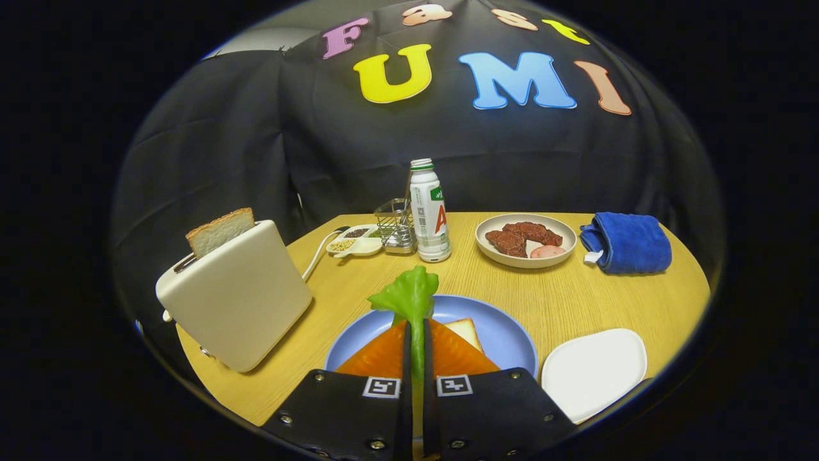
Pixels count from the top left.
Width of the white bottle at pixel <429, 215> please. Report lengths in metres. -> Roughly 0.055 m
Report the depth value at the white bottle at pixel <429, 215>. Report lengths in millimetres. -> Roughly 348 mm
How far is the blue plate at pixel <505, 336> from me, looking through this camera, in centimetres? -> Roughly 18.0 cm
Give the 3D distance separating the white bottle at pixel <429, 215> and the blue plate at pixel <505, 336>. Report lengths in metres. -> Roughly 0.242 m
